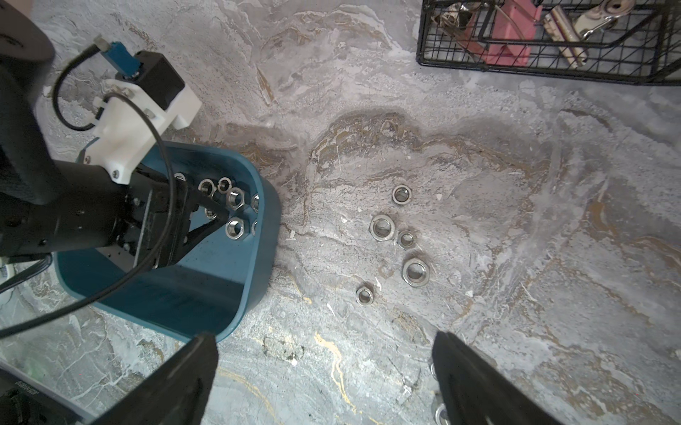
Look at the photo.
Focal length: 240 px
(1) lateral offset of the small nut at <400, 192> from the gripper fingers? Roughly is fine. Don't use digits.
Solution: right by seventy-three millimetres
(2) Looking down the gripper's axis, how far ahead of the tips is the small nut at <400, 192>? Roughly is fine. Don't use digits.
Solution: one hundred sixty millimetres
